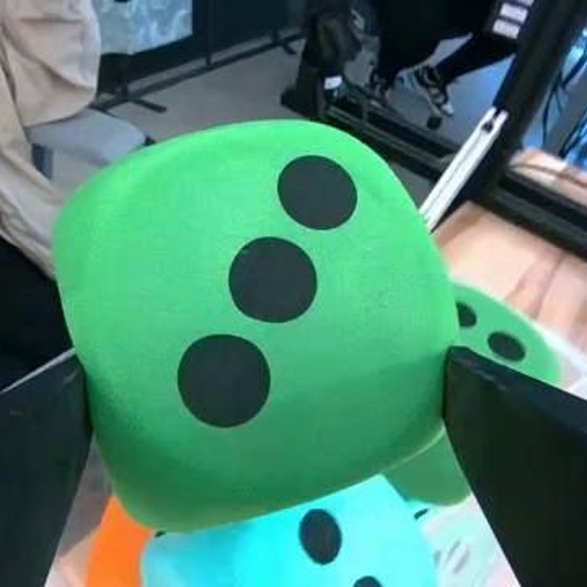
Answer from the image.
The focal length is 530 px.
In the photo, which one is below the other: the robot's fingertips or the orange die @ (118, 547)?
the orange die @ (118, 547)

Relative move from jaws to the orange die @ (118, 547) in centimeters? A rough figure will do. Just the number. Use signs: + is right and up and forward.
[-6, -15, 10]

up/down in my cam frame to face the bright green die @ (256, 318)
up

